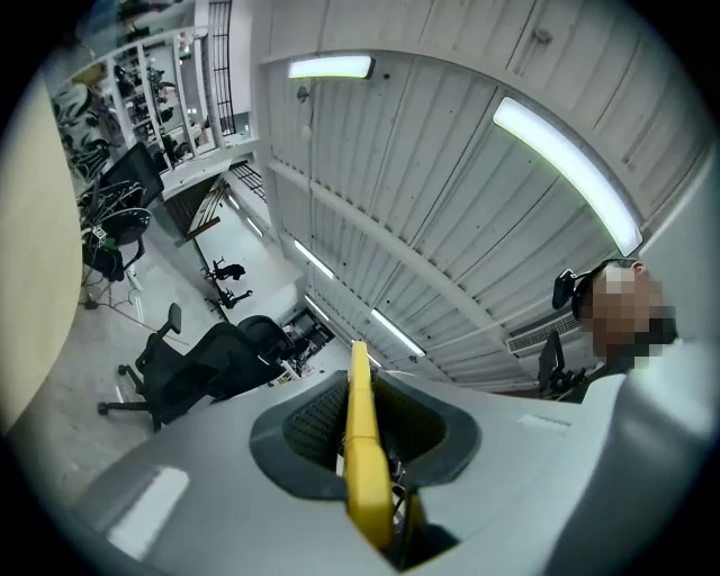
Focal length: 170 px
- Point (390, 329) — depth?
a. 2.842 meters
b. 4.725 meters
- a.
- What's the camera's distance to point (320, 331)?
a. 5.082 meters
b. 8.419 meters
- a.
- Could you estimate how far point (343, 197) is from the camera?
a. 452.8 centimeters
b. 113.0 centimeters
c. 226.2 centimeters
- c.
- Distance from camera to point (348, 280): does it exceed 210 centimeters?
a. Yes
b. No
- a.
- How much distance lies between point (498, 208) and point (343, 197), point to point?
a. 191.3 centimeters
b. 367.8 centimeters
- a.
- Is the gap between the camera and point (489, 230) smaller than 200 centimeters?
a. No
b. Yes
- b.
